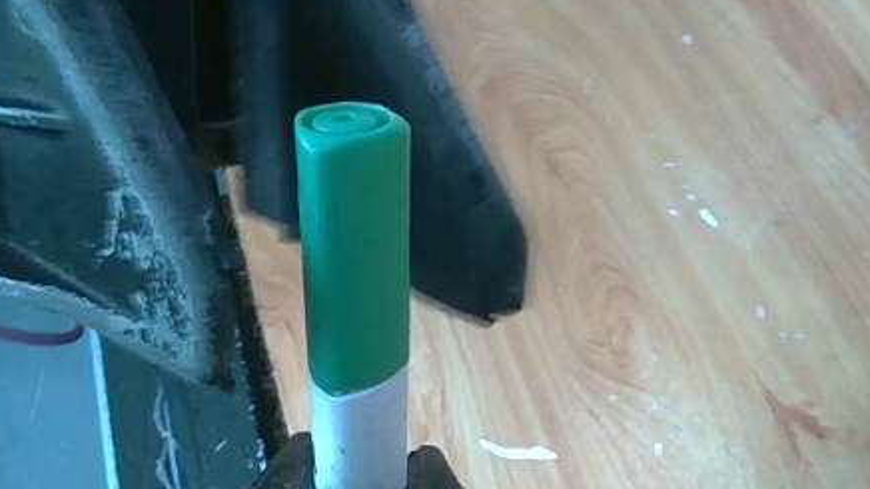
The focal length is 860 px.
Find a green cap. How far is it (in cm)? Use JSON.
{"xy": [350, 132], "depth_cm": 8.7}
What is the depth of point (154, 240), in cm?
9.7
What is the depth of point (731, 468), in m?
0.27
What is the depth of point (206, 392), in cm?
45.5
